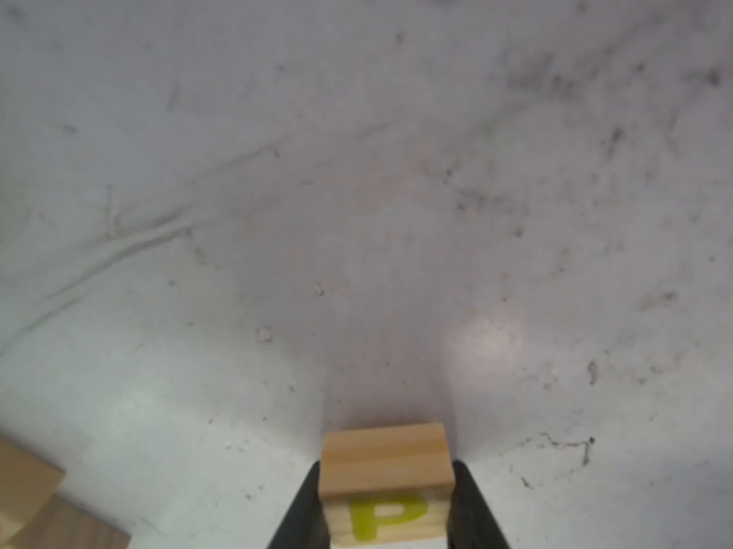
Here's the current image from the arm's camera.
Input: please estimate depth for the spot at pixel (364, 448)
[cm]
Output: The spot at pixel (364, 448) sits about 8.7 cm away.
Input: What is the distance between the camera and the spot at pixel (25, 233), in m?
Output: It's 0.078 m away.
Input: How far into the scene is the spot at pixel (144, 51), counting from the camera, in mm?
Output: The spot at pixel (144, 51) sits about 62 mm away.
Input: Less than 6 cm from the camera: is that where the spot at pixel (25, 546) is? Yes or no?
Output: no
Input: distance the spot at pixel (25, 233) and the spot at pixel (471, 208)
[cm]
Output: Best guess: 9.1 cm.
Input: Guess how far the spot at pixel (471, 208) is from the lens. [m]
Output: It's 0.068 m away.
